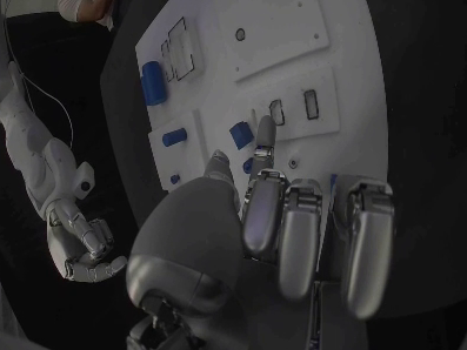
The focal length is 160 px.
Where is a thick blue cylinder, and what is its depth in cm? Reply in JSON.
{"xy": [153, 85], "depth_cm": 23.6}
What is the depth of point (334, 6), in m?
0.10
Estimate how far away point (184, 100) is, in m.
0.24
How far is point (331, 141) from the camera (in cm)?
14.5
